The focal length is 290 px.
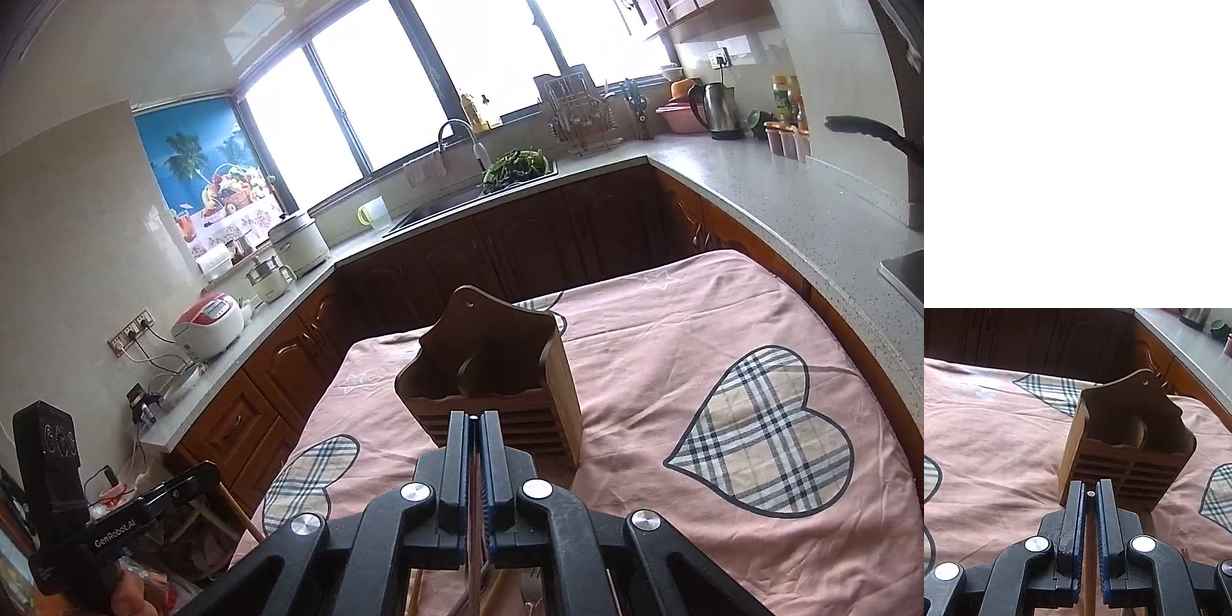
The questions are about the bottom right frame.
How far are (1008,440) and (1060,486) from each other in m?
0.117

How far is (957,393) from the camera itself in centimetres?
48.7

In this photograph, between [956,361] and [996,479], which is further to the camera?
[956,361]

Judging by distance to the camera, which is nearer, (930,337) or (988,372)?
(988,372)

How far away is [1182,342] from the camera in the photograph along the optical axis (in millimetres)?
1028

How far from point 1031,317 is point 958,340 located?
37.1cm

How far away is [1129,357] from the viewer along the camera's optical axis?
1.294 m

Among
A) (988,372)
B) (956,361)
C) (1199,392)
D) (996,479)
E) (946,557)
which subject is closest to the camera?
(946,557)

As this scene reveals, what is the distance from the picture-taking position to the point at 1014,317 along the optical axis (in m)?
1.195

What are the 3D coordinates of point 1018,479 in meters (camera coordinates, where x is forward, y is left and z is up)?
(0.392, 0.080, -0.026)

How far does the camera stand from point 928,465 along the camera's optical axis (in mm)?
359

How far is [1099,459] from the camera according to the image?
0.337 metres

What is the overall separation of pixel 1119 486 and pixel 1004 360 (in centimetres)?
118.2

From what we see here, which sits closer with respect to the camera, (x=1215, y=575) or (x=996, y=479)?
(x=1215, y=575)

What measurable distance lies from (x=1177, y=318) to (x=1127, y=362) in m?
0.471

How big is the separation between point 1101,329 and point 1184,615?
4.664ft

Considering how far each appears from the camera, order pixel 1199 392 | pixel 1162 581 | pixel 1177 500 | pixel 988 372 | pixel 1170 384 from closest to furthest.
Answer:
pixel 1162 581
pixel 1177 500
pixel 988 372
pixel 1199 392
pixel 1170 384

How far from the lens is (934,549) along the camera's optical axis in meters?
0.282

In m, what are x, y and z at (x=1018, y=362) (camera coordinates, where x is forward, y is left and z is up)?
(1.368, 0.303, 0.486)

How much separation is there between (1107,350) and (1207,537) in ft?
3.916

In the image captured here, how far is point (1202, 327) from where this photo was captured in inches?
53.91

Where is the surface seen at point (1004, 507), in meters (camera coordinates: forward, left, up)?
(0.355, 0.090, -0.058)

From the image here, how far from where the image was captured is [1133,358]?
4.143 ft
